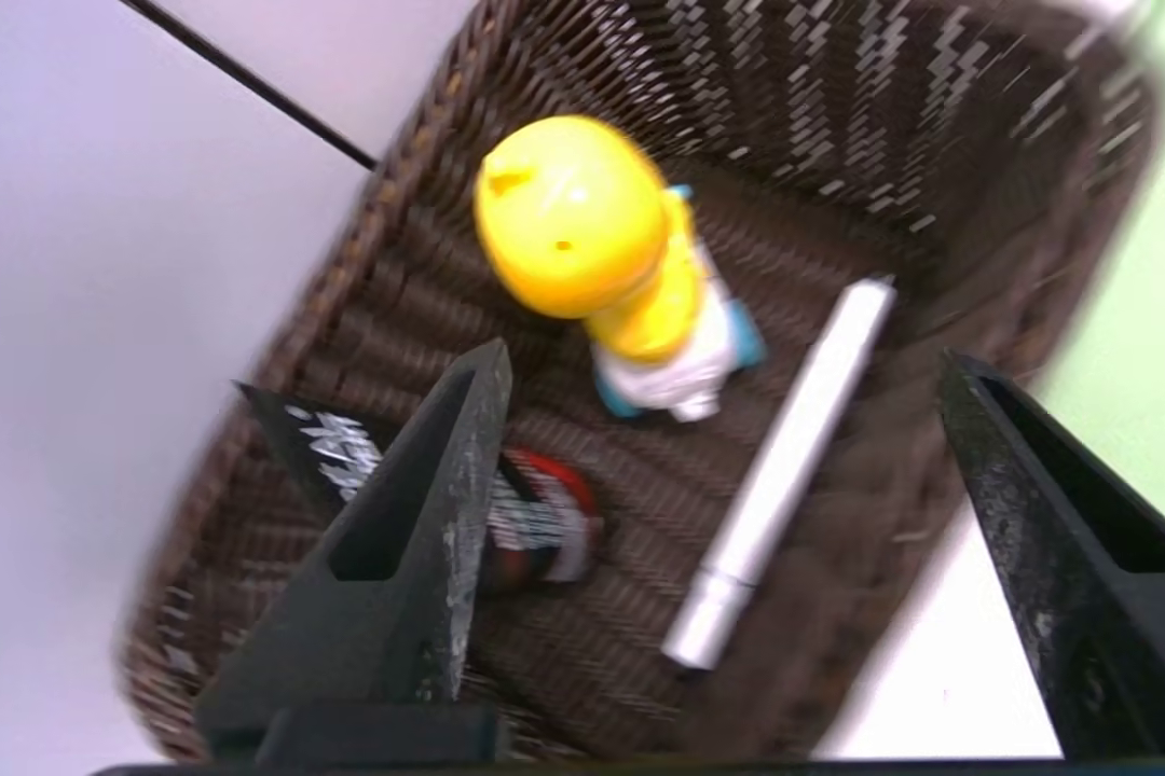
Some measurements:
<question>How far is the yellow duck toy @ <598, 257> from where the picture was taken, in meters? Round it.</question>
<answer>0.18 meters</answer>
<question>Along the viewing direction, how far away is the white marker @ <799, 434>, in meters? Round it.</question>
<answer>0.26 meters</answer>
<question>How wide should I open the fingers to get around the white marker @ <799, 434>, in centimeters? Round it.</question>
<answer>2 centimeters</answer>
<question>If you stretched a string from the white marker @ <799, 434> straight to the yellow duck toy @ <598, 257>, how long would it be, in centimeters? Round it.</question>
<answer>12 centimeters</answer>
